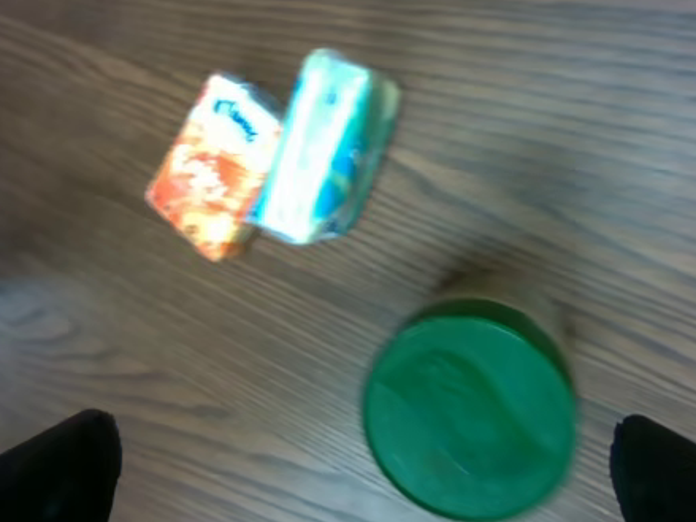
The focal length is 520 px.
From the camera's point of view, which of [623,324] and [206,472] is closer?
[623,324]

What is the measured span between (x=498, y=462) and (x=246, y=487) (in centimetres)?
18.5

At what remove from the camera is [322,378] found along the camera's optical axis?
264 millimetres

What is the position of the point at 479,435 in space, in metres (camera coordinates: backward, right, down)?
(-0.149, 0.038, 0.051)

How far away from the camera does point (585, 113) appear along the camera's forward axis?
0.206 meters

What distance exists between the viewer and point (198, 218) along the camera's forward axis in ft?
0.808

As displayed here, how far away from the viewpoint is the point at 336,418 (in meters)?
0.264

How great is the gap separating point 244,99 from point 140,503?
0.250 meters

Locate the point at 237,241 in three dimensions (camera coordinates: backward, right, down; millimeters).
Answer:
(-251, -53, -9)

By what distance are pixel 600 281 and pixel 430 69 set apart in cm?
11.8

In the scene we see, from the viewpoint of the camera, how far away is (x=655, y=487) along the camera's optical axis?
8.0 cm

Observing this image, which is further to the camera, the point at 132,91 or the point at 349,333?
the point at 132,91

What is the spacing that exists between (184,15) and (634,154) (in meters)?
0.229

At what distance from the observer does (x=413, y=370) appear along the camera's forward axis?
0.508ft

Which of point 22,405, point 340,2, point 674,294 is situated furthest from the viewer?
point 22,405

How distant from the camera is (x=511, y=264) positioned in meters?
0.224

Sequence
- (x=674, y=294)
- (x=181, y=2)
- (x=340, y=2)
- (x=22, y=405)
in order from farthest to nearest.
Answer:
(x=22, y=405) → (x=181, y=2) → (x=340, y=2) → (x=674, y=294)

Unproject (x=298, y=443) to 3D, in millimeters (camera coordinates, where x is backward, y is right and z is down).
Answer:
(-273, -26, 96)

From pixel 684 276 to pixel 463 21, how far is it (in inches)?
5.53

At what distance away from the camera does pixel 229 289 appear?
278 mm

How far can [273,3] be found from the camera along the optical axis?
0.250 m

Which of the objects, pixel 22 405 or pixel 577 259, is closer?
pixel 577 259
